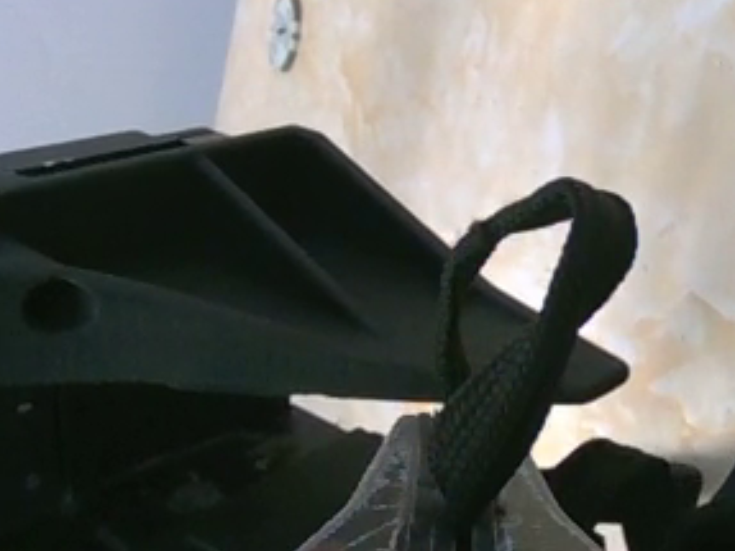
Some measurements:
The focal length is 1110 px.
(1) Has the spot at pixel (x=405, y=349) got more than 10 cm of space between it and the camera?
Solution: yep
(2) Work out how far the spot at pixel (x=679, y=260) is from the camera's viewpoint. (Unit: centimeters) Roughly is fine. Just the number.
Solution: 27
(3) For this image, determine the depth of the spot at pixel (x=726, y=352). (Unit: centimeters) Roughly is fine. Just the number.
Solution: 25
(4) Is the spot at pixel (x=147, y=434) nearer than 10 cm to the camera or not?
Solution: nope
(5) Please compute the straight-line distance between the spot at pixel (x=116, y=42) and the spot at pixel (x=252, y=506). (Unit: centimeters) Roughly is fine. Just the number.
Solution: 56
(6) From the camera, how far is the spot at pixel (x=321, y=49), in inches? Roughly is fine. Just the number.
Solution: 20
